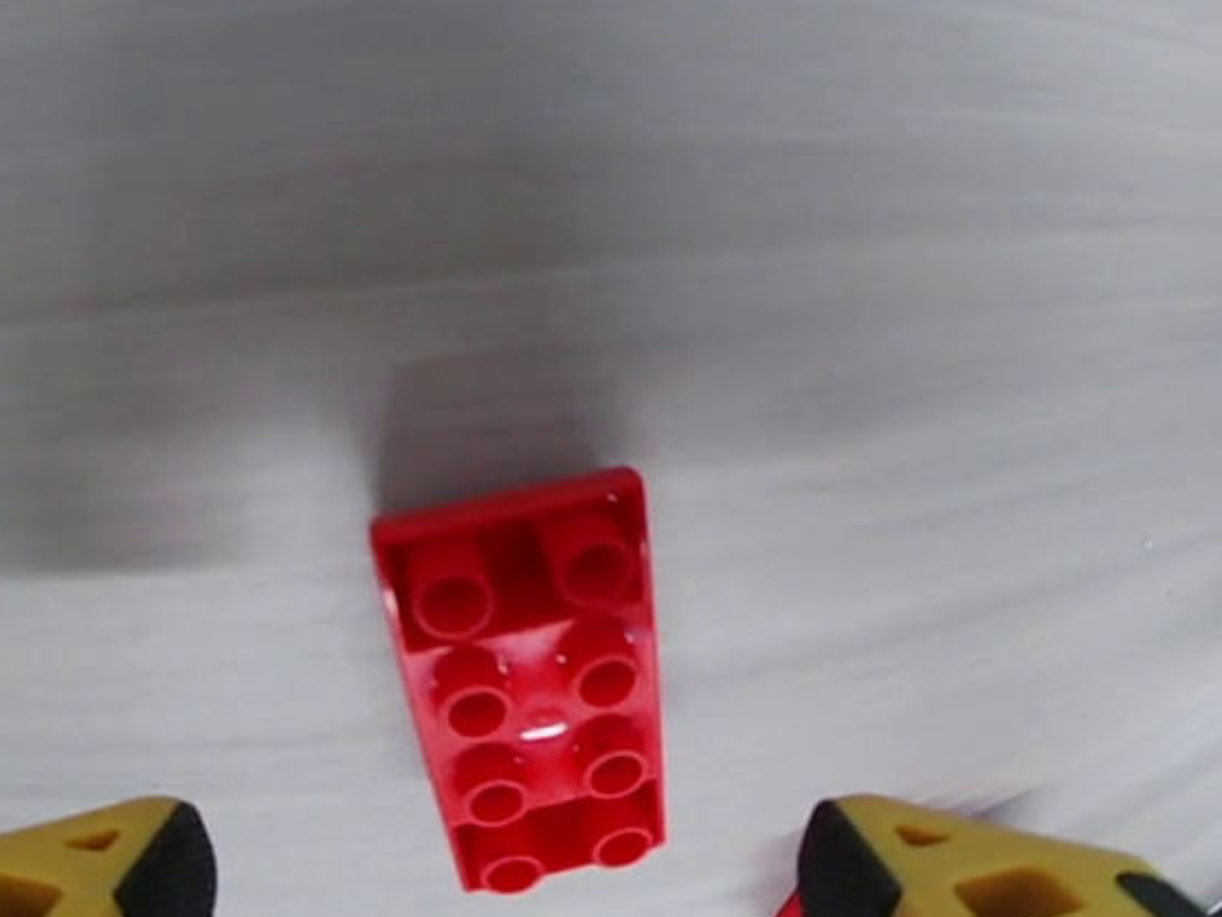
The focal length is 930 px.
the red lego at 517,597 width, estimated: 3 cm
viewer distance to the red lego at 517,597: 10 cm
